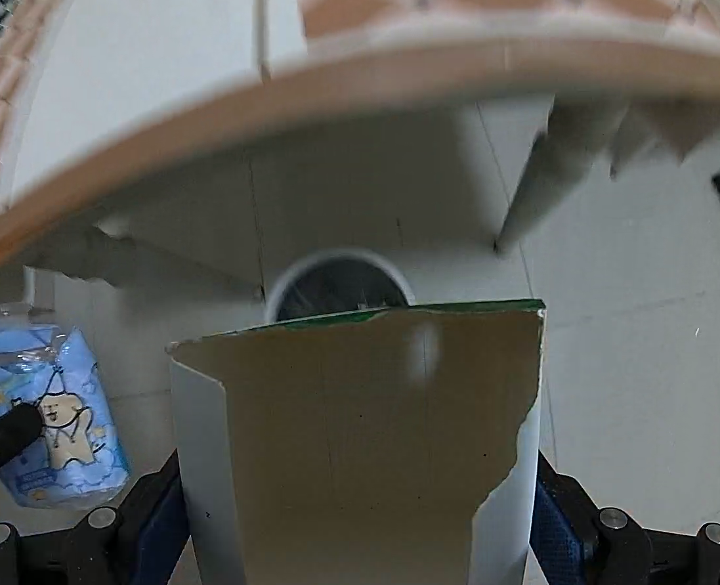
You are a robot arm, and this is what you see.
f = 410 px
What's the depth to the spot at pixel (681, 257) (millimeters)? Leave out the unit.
722

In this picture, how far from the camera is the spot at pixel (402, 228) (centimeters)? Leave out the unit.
84.8

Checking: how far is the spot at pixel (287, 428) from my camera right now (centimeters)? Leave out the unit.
8.1

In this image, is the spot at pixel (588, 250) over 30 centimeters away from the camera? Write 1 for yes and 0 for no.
1

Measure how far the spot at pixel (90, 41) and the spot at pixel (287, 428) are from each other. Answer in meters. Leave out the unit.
0.286

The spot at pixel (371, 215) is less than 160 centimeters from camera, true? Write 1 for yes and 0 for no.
1

